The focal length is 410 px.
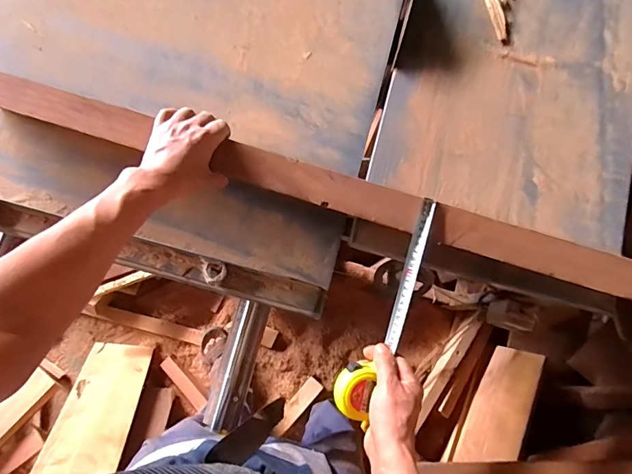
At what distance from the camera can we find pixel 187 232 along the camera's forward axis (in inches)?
24.70

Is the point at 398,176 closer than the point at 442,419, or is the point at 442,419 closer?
the point at 398,176

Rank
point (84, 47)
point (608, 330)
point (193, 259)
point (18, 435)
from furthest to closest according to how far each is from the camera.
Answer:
1. point (608, 330)
2. point (18, 435)
3. point (84, 47)
4. point (193, 259)

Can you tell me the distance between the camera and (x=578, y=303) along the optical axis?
63.8 cm

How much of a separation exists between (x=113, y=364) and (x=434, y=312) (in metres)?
0.957

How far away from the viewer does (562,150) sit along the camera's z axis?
683 millimetres

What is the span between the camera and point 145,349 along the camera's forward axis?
1.230 meters

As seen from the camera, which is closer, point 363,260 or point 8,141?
point 8,141

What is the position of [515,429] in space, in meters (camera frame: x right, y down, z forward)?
(0.513, 0.497, 1.099)

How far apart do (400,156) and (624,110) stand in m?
0.372

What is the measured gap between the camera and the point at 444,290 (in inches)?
47.60

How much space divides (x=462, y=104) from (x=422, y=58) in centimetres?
10.4

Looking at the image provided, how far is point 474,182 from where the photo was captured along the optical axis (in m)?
0.668

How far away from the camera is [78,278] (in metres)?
0.360

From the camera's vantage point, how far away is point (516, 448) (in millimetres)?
1082

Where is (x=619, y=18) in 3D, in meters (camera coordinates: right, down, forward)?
(0.507, -0.367, 0.724)

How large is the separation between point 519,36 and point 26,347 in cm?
82.1

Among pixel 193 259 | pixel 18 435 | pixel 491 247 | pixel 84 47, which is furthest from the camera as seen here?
pixel 18 435

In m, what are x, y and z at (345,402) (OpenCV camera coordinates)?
(0.037, 0.206, 0.518)

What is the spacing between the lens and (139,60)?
67.4 centimetres

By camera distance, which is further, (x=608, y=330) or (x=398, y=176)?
(x=608, y=330)

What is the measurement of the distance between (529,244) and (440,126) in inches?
9.84

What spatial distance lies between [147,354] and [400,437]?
0.977m
